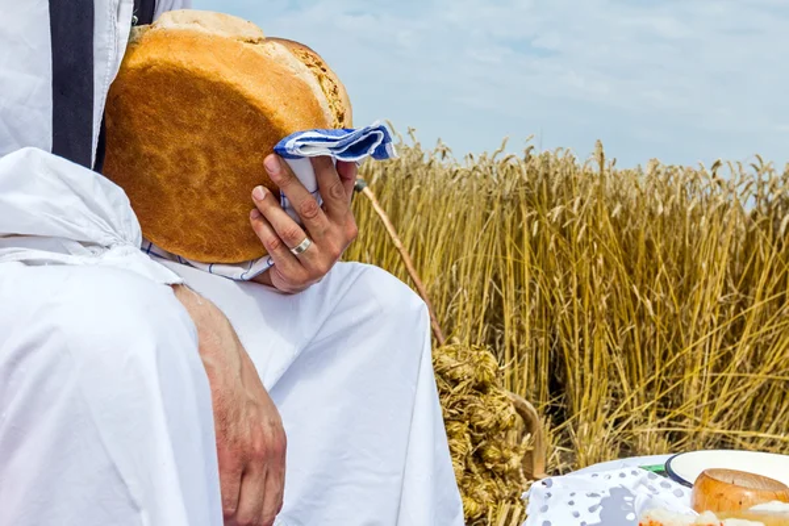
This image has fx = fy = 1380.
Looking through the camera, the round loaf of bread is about 131.1 cm away.
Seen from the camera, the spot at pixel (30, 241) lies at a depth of 109.6 cm.
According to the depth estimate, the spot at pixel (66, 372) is 98.9 cm from the camera.
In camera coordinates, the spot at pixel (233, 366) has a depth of 112.2 cm.
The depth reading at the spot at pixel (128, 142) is 132.8 cm.
